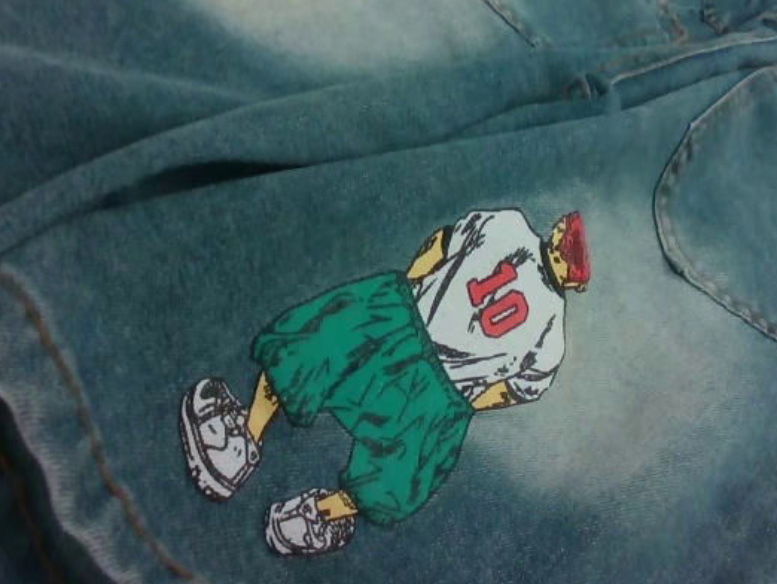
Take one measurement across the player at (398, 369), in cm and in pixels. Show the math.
Real size: about 5.6 cm
Edges: (351, 282), (451, 468)
Size in pixels = sqrt((451 - 351)^2 + (468 - 282)^2) = 211 px
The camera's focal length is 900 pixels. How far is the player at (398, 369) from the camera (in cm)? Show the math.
Distance from the camera = focal length * real size / size in pixels = 900 * 5.6 / 211 = 23.9 cm
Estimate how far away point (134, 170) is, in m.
0.205
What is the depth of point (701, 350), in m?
0.321
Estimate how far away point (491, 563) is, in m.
0.232
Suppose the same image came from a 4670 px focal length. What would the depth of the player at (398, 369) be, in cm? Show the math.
Distance from the camera = focal length * real size / size in pixels = 4670 * 5.6 / 211 = 123.9 cm
